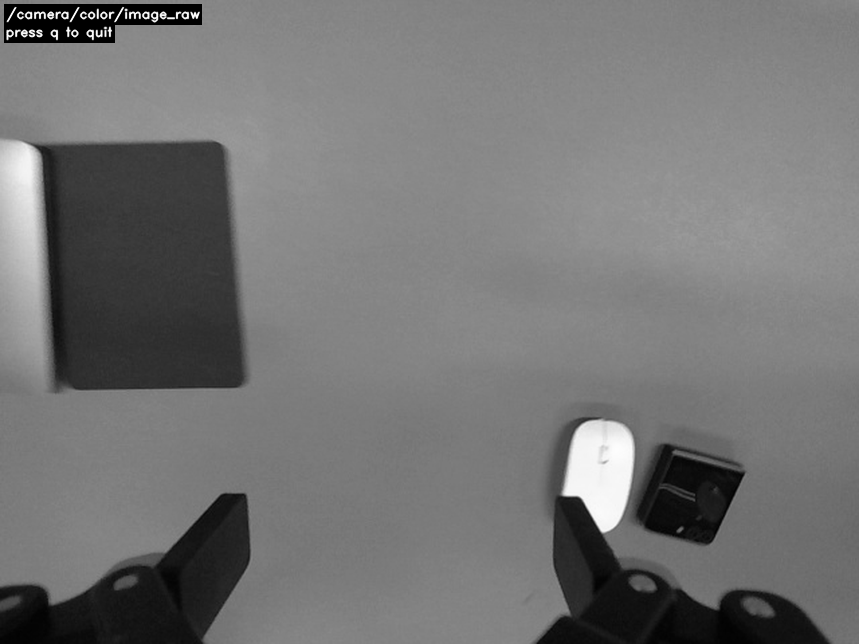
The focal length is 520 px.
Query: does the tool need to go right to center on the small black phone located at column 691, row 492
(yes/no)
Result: Yes.
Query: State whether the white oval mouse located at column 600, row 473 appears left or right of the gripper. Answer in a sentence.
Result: Relative to the end effector, the white oval mouse located at column 600, row 473 falls on the right.
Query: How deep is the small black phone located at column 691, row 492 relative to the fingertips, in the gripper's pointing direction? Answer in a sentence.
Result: The gripper's remaining advance to be level with the small black phone located at column 691, row 492 is 305 millimetres.
